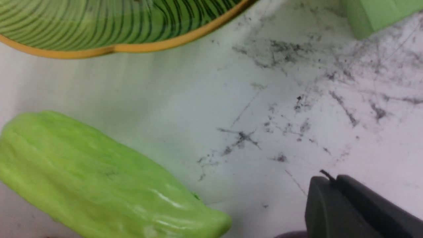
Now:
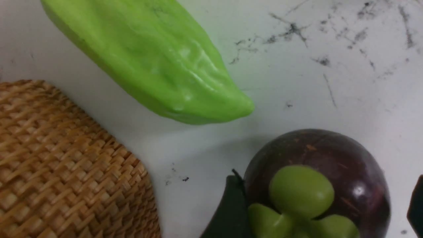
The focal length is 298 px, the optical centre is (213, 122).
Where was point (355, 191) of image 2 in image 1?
out of view
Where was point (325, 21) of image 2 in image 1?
[268, 123]
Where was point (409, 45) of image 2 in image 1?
[353, 124]
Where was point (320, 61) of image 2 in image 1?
[277, 159]
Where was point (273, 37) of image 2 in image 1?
[227, 148]
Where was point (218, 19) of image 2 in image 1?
[176, 144]
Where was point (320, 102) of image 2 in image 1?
[292, 196]
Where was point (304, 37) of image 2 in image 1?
[255, 141]
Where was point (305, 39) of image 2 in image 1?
[256, 143]
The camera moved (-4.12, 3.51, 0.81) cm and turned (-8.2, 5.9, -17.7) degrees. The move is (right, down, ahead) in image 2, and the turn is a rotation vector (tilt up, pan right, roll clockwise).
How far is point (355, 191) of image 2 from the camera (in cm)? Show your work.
Match in image 1: out of view, so can't triangulate
Depth ≈ 9.5 cm
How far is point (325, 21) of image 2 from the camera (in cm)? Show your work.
Match in image 1: (268, 123)
Lens distortion: small
Without the rotation = (268, 123) rotated by (8.2, -5.9, 17.7) degrees = (241, 93)
Shift in x = 241 - 325 = -84 px
Pixels from centre = 241 - 213 = 28 px
Depth = (focal length · move right - pixels from centre · move ahead) / shift = (298 · (-4.12) - 28 · 0.81) / (-84) = (-1227.76 - 22.68) / (-84) = -1250.44 / (-84) = 14.9 cm
